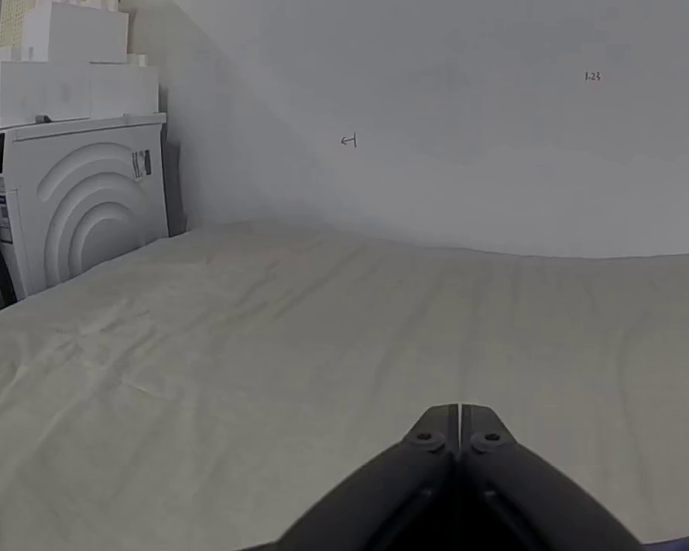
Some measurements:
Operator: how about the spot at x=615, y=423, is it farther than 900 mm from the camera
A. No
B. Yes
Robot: A
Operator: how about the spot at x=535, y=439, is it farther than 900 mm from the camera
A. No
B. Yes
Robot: A
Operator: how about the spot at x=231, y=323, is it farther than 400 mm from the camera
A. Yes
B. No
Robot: A
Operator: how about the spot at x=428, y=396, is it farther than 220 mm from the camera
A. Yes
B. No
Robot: A
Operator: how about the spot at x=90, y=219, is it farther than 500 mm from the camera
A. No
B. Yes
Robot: B
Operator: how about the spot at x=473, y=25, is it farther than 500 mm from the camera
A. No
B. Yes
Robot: B
